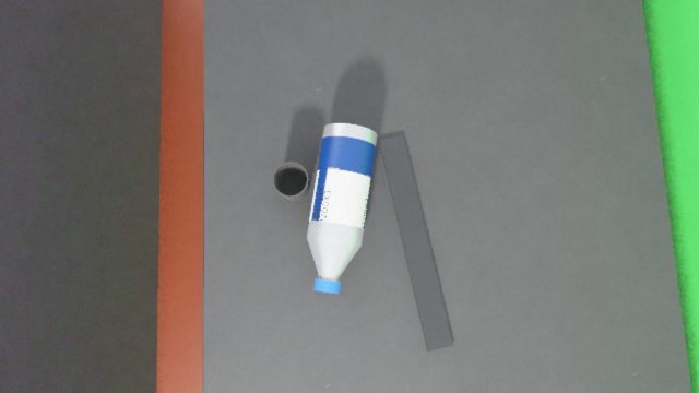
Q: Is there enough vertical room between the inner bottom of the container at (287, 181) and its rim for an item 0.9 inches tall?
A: Yep.
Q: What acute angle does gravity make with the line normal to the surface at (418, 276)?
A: 0 degrees.
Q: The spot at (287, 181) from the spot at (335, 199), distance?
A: 3.6 inches.
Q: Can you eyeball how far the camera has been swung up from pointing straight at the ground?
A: 8 degrees.
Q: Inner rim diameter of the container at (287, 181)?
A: 1.5 inches.
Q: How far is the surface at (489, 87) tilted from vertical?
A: 90 degrees.
